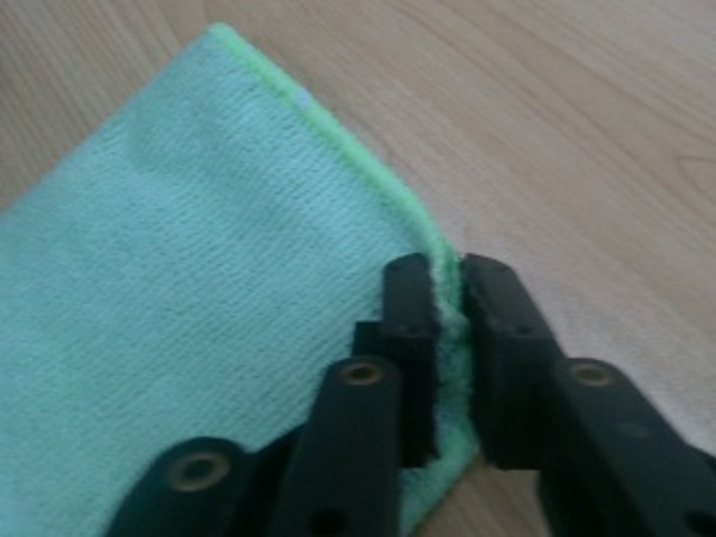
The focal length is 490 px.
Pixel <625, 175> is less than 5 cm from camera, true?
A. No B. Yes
A
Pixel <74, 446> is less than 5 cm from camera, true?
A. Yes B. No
B
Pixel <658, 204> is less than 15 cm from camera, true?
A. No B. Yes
B
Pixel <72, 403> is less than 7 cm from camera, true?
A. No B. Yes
A
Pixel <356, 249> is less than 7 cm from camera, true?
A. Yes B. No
B
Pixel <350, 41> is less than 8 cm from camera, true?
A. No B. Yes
A
